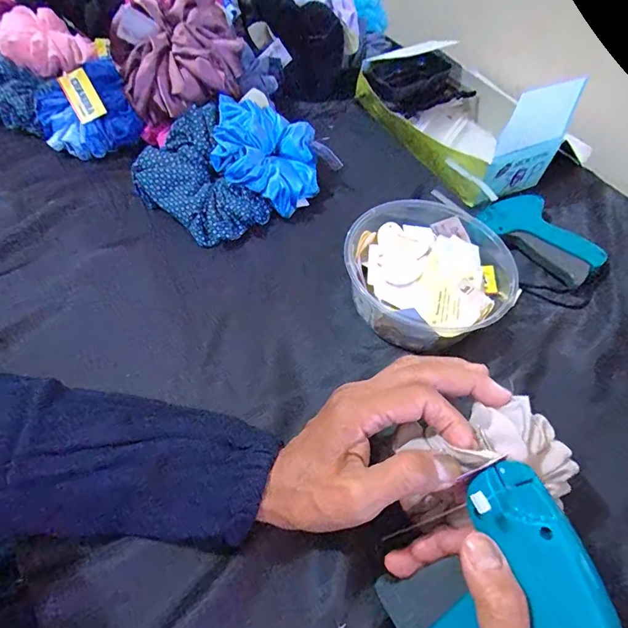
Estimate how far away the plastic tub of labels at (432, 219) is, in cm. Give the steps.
Edges: (347, 275), (518, 275)
Real size ≈ 15.5 cm
Size in pixels = 518 - 347 = 171 px
Focal length ≈ 430 px
Depth = focal length × real size / size in pixels = 430 × 15.5 / 171 = 39.0 cm
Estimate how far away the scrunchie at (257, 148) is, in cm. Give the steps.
Edges: (221, 95), (289, 217)
Real size ≈ 14.6 cm
Size in pixels = √((289 - 221)² + (217 - 95)²) = 140 px
Depth = focal length × real size / size in pixels = 430 × 14.6 / 140 = 44.8 cm
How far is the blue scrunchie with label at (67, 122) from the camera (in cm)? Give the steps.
Edges: (44, 137), (126, 98)
Real size ≈ 10.3 cm
Size in pixels = √((126 - 44)² + (137 - 98)²) = 91 px
Depth = focal length × real size / size in pixels = 430 × 10.3 / 91 = 48.7 cm
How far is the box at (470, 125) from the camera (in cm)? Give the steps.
Edges: (356, 82), (563, 141)
Real size ≈ 25.6 cm
Size in pixels = √((563 - 356)² + (141 - 82)²) = 215 px
Depth = focal length × real size / size in pixels = 430 × 25.6 / 215 = 51.2 cm
